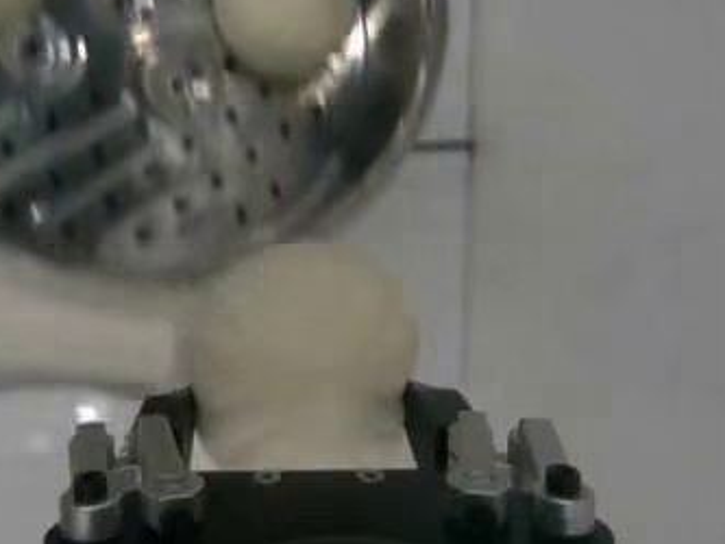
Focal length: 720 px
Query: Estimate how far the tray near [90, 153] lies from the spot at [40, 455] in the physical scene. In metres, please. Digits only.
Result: 0.210
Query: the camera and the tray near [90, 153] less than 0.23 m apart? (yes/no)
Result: no
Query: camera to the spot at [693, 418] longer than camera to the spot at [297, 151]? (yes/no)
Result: yes
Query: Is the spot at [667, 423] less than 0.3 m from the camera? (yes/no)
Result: no
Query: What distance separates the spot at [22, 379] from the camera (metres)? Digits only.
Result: 0.434
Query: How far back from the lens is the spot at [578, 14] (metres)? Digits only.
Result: 0.553
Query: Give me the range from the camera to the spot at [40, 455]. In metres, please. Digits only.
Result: 0.428
